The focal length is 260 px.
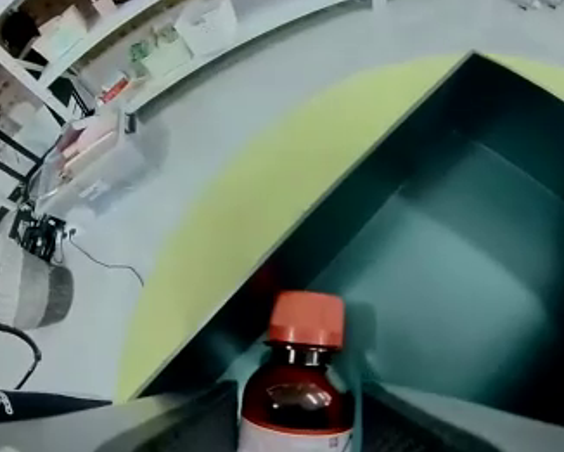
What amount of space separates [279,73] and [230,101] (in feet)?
1.003

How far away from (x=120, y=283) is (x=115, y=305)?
0.376 feet

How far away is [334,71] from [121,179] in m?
1.229

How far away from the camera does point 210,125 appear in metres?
1.354

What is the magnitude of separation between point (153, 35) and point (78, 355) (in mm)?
1786

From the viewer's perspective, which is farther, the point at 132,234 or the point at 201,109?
the point at 201,109

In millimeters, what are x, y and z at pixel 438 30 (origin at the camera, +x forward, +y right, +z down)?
(1269, 914, -1211)

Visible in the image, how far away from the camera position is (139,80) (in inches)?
50.32

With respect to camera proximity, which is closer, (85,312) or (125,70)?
(85,312)

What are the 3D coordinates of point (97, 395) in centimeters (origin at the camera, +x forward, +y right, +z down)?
(102.3, -95.6, 83.0)

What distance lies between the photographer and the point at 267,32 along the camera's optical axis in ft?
5.063

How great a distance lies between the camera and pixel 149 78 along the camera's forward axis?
1.301m

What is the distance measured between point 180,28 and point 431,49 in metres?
1.315

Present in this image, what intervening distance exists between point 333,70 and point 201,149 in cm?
80.2

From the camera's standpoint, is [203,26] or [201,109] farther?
[201,109]

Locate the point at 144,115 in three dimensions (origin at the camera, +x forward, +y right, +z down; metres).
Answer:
(1.542, -0.870, -0.715)

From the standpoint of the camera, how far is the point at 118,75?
1.293 metres

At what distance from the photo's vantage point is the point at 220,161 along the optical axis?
4.109 feet

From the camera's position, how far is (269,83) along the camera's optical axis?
4.470 feet

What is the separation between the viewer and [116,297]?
1.158 meters

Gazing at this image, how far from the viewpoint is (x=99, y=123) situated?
106.8 centimetres
